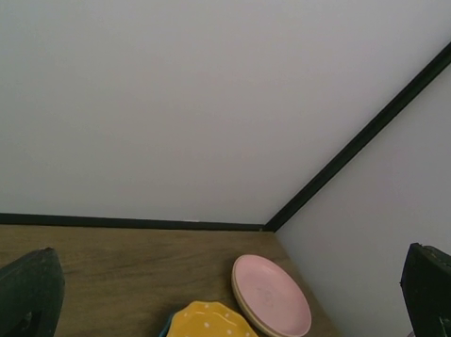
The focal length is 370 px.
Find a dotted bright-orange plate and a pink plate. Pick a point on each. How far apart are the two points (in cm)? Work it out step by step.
Dotted bright-orange plate: at (206, 329), depth ≈ 60.5 cm
Pink plate: at (269, 291), depth ≈ 82.5 cm
Gap across the image ≈ 13.1 cm
Depth gap = 82.5 − 60.5 = 22.0 cm
Straight-line distance = √(gap across the image² + depth gap²) = √(13.1² + 22.0²) = 25.6 cm
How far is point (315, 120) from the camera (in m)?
0.869
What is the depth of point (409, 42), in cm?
83.8
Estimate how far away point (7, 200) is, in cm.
56.7
